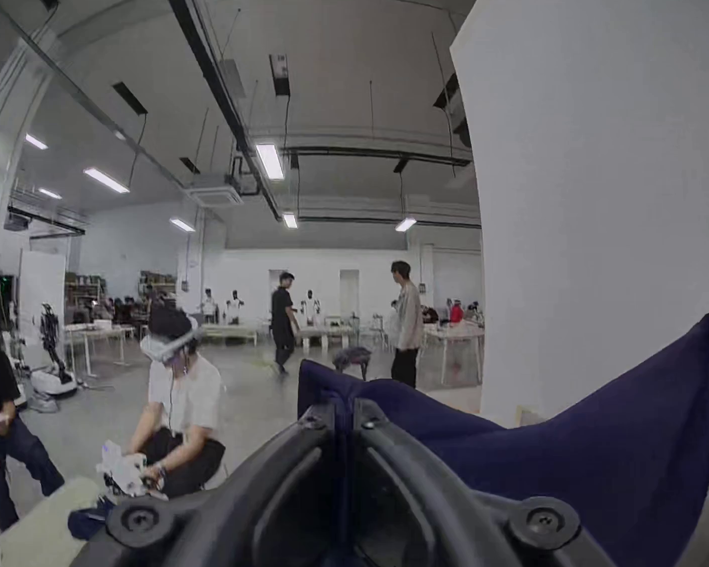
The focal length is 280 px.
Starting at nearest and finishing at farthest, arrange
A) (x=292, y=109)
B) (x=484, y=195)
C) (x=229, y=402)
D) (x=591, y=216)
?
1. (x=591, y=216)
2. (x=484, y=195)
3. (x=229, y=402)
4. (x=292, y=109)

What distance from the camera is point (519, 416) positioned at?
948mm

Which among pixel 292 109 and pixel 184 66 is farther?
pixel 292 109

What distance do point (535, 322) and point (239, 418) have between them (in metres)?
2.95

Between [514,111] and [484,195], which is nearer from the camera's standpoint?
[514,111]

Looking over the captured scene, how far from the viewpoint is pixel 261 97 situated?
15.864 feet

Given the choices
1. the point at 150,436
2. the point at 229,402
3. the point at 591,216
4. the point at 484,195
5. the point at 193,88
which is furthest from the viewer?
the point at 193,88

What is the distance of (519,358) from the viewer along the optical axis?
3.757 feet

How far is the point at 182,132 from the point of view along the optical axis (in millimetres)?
5511

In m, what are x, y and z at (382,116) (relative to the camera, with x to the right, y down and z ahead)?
(0.654, -3.743, 5.692)

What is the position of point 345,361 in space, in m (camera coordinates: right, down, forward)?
(-0.095, 0.825, 2.935)

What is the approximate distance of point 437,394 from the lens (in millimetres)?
3605

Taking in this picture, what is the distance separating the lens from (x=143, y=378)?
361.0 cm

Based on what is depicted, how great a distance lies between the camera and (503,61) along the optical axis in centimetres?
104.7

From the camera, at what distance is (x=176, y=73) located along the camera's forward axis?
359.5cm

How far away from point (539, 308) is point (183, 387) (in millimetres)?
1587

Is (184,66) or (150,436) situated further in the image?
(184,66)

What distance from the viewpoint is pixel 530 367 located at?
1.06 meters

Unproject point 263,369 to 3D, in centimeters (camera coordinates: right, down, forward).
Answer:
(-169.1, 159.2, 496.2)

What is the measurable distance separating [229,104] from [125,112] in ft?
13.21

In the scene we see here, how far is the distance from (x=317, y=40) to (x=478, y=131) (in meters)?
3.90

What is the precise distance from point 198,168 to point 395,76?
624.7 cm

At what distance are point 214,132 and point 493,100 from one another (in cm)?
672.3
